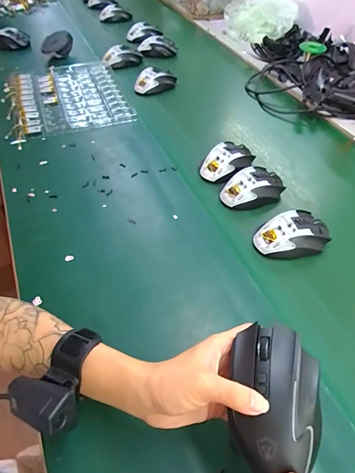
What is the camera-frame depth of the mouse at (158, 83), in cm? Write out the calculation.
Opposite edges: (135, 81), (176, 81)
Actual size across the view ≈ 10.3 cm
Size in pixels = 176 - 135 = 41 px
Focal length ≈ 330 px
Distance from the camera = focal length · actual size / size in pixels = 330 · 10.3 / 41 = 82.9 cm
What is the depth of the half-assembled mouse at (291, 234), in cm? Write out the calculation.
Opposite edges: (252, 242), (328, 228)
Actual size across the view ≈ 11.7 cm
Size in pixels = √((328 - 252)² + (242 - 228)²) = 77 px
Distance from the camera = focal length · actual size / size in pixels = 330 · 11.7 / 77 = 50.1 cm
